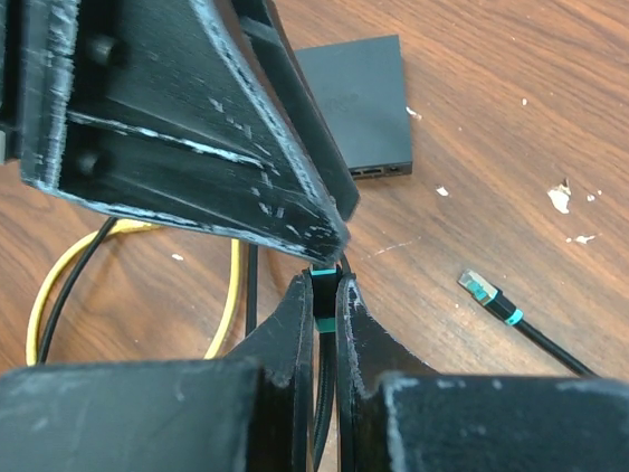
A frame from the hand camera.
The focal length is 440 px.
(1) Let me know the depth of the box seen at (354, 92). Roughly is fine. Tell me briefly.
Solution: 313 millimeters, roughly.
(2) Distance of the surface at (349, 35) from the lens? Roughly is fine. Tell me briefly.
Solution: That's 353 millimeters.
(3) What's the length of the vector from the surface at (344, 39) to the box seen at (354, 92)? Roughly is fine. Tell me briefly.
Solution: roughly 69 millimeters
